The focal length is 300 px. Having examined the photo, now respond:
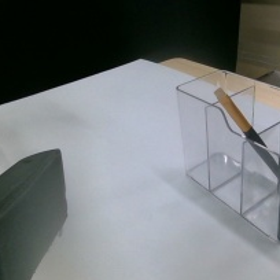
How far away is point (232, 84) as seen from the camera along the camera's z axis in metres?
0.275

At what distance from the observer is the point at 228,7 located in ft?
4.116

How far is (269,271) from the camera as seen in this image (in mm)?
208

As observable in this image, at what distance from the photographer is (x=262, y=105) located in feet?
0.844

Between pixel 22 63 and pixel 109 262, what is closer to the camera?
pixel 109 262

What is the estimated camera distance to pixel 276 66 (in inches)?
61.87

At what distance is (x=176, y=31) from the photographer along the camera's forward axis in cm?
118.1

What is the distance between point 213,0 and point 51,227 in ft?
4.319

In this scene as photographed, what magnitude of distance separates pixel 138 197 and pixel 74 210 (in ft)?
0.206

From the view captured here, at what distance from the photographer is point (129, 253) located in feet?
0.806

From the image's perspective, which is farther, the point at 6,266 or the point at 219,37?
the point at 219,37

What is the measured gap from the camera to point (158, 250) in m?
0.243

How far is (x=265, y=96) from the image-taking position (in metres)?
0.251

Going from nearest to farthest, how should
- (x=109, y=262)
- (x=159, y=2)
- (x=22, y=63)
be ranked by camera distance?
(x=109, y=262) < (x=22, y=63) < (x=159, y=2)

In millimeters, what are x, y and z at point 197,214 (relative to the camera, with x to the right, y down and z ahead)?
(52, 68, 268)

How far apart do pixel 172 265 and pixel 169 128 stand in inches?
8.25

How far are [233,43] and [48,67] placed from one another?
33.56 inches

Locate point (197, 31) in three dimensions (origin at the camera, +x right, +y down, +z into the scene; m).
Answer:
(0.241, -0.457, 1.230)

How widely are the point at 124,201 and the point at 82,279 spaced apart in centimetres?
8.6

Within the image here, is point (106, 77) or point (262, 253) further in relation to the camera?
point (106, 77)

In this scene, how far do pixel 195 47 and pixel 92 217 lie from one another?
1119 millimetres

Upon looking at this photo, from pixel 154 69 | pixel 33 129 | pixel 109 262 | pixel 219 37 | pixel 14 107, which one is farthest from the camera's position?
pixel 219 37

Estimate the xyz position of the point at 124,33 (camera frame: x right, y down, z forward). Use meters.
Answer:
(-0.053, -0.380, 1.076)
